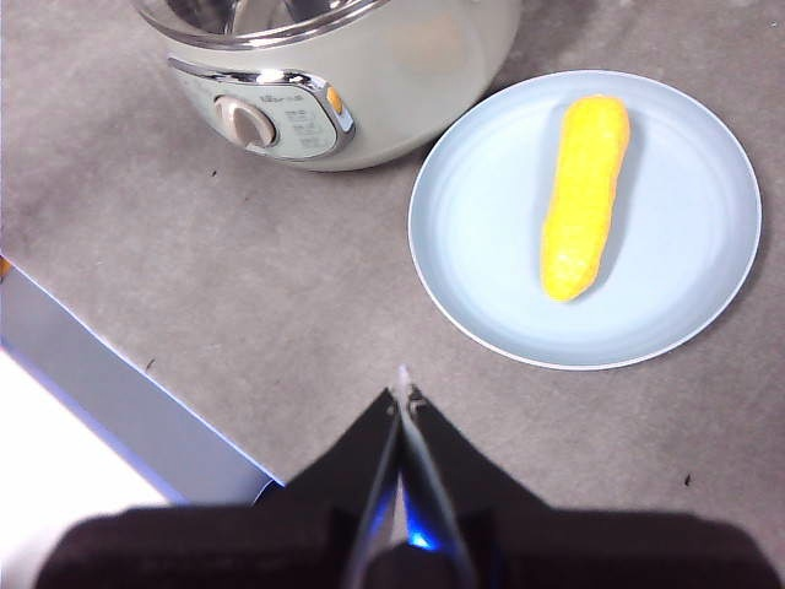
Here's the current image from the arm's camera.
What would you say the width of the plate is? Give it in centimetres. 20cm
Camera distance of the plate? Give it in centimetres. 31cm
